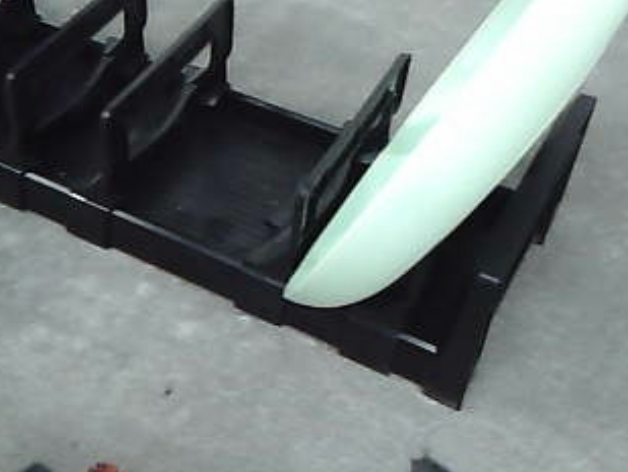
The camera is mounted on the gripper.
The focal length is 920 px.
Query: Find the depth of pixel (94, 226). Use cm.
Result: 42 cm.
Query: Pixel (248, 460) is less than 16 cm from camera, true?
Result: No.
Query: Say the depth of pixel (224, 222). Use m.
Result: 0.43 m.
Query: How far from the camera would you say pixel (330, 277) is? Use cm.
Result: 31 cm.
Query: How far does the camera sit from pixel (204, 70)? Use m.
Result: 0.46 m.
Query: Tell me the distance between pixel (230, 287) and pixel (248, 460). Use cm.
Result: 8 cm.
